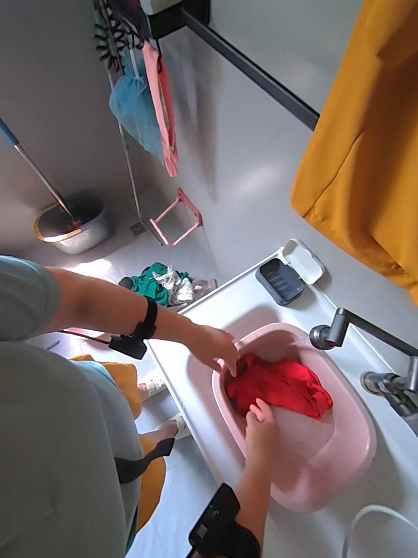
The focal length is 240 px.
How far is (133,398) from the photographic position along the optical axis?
64.9 centimetres

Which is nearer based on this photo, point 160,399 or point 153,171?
point 160,399

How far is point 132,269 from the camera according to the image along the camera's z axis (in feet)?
5.26

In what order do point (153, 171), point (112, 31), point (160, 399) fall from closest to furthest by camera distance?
point (112, 31)
point (160, 399)
point (153, 171)

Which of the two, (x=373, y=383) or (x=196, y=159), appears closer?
(x=373, y=383)

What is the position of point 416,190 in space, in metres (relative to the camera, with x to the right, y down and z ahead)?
(0.209, -0.089, 0.243)

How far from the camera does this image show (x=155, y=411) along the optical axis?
4.049 feet

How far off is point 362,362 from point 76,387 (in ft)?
2.05

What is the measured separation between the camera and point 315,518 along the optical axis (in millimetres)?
595

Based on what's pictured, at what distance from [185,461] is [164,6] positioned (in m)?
1.58

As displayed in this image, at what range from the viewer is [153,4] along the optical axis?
0.49m

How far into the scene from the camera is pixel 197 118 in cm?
85.1

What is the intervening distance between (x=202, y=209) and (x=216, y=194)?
126 millimetres

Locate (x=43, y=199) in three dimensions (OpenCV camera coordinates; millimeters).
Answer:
(-943, -450, 1379)

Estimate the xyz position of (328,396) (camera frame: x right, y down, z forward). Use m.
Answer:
(0.313, 0.308, 0.636)

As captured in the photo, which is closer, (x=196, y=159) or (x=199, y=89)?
(x=199, y=89)

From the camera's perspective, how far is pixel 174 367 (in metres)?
0.60

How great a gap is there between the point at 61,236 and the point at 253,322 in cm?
126.7

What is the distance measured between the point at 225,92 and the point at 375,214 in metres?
0.64

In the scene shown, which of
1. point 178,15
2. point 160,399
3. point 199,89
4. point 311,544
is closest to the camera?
point 178,15

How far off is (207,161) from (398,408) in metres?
1.07

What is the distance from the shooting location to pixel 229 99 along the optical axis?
2.432 feet

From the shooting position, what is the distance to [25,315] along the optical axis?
0.26 meters
